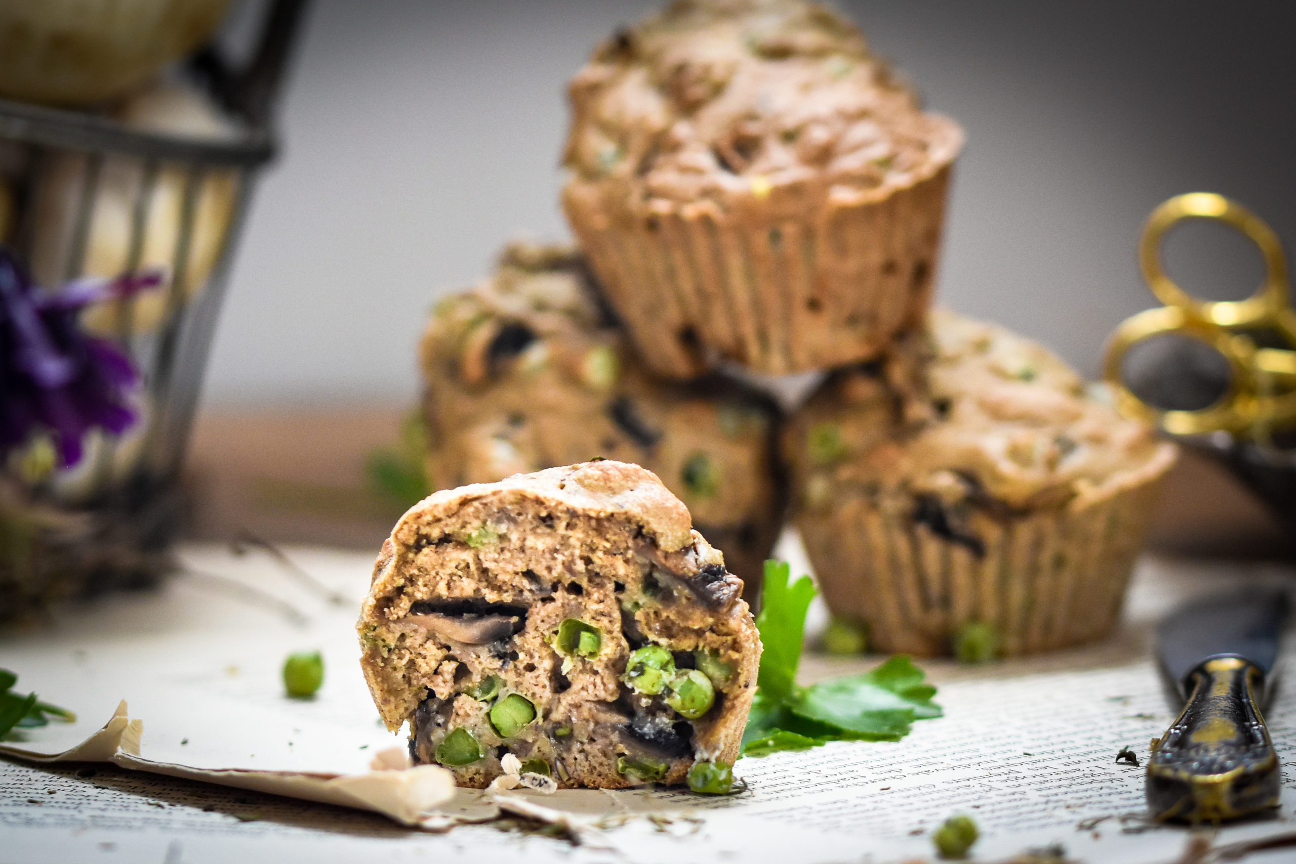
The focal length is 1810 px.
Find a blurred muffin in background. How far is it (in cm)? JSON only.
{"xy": [971, 492], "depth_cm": 35.1}
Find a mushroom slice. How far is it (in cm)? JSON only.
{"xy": [467, 627], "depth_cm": 26.9}
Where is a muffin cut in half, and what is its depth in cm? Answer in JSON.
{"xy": [563, 632], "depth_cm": 26.8}
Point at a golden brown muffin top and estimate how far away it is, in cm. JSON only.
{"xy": [972, 424], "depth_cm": 35.7}
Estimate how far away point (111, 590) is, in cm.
40.4
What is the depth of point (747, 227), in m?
0.336
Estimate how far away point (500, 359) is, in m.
0.372
